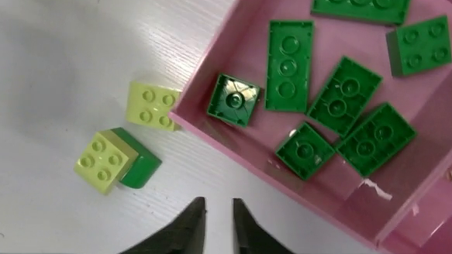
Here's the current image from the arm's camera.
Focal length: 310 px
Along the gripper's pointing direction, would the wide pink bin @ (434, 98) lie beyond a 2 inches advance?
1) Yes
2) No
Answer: 1) Yes
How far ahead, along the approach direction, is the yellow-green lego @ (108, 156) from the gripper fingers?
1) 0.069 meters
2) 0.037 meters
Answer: 1) 0.069 meters
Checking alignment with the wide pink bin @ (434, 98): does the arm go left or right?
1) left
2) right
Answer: 2) right
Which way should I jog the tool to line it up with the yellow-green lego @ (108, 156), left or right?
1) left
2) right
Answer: 1) left
